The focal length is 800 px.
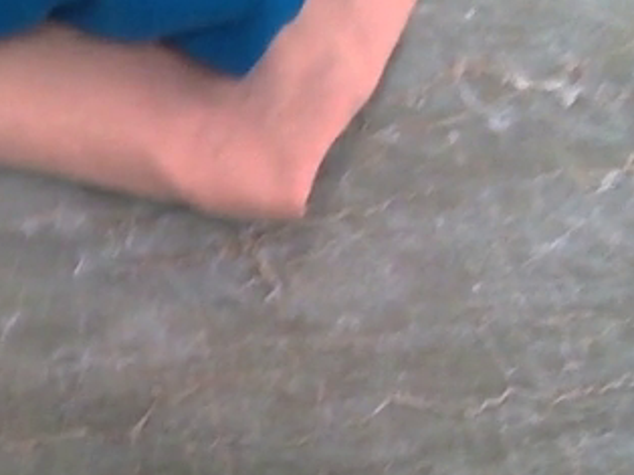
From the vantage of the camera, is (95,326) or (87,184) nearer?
(95,326)

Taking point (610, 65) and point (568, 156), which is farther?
point (610, 65)

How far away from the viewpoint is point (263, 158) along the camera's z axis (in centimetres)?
18.2

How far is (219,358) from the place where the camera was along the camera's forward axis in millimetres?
182

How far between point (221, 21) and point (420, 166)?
0.251ft

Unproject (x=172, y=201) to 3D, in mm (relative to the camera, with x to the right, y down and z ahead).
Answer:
(-38, -10, 205)

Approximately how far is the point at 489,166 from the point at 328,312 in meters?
0.07

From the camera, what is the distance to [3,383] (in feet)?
0.56

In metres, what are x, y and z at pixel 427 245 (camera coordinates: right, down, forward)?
(0.027, 0.002, 0.209)

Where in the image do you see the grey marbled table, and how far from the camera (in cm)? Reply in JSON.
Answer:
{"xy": [392, 374], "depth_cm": 18.7}

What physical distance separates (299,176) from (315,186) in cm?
3.2

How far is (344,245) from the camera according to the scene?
205 millimetres

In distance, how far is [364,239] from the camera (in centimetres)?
20.7

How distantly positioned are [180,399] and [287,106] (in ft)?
0.24

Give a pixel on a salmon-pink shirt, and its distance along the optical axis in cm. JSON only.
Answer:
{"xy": [210, 120], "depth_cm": 18.5}

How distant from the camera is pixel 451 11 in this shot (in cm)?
26.4

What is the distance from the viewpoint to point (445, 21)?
0.856 ft

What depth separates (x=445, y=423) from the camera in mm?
182

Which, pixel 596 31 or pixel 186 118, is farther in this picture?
pixel 596 31
